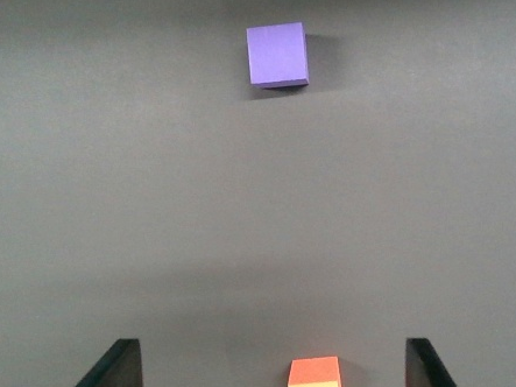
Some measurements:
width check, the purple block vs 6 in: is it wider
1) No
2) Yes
1)
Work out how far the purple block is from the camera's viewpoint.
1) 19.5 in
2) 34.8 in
1)
